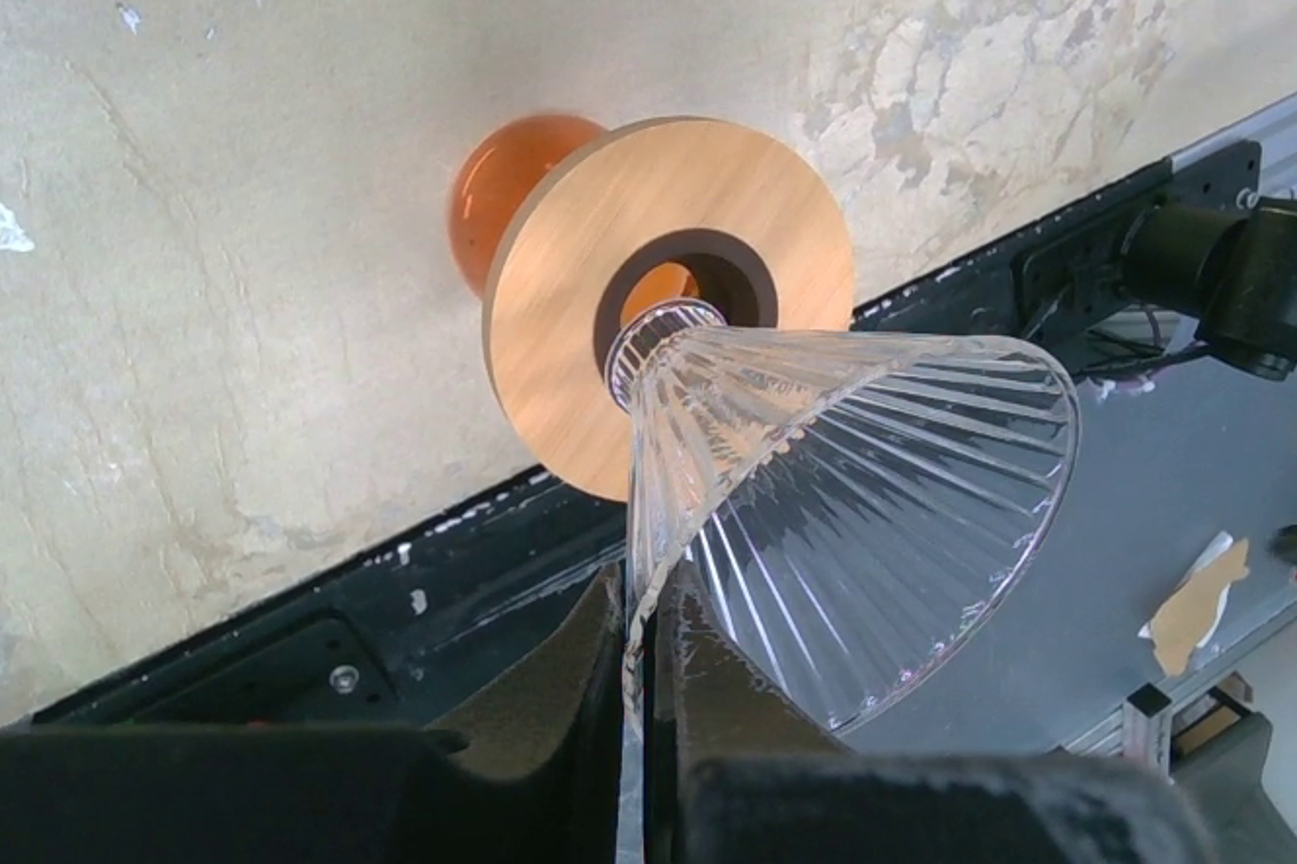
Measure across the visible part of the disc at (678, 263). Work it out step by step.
Real size ≈ 11.3 cm
Edges: (501, 403), (805, 164)
Apparent size = √((805 - 501)² + (403 - 164)²) = 387 px
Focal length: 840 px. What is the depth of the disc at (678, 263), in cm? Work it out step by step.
Distance = focal length · real size / apparent size = 840 · 11.3 / 387 = 24.5 cm
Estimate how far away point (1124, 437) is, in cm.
61.0
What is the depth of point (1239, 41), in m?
0.504
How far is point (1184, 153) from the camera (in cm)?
52.4
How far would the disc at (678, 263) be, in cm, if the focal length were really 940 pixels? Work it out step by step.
Distance = focal length · real size / apparent size = 940 · 11.3 / 387 = 27.4 cm
